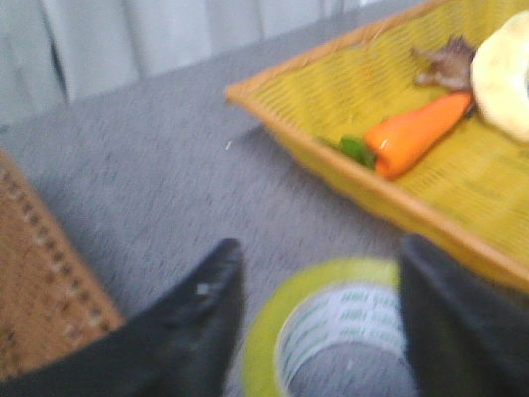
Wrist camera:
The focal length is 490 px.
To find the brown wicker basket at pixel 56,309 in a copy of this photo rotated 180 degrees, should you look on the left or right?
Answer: Right
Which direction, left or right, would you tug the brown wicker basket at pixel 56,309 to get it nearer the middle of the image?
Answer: Right
